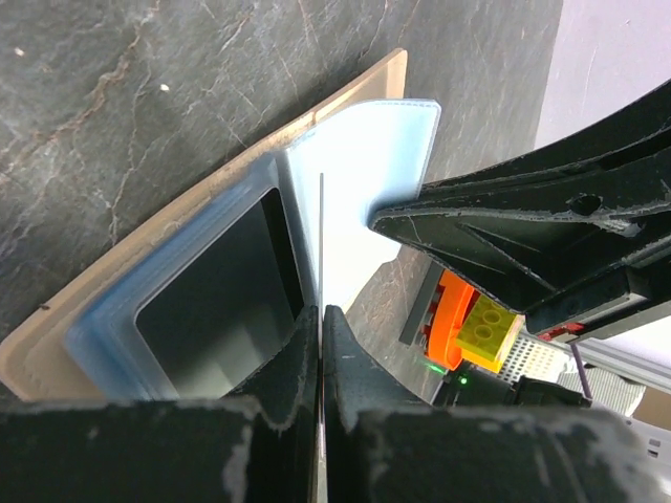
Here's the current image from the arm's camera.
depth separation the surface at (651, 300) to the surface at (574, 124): 0.399 m
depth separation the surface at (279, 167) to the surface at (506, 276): 0.066 m
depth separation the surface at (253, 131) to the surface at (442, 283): 0.191 m
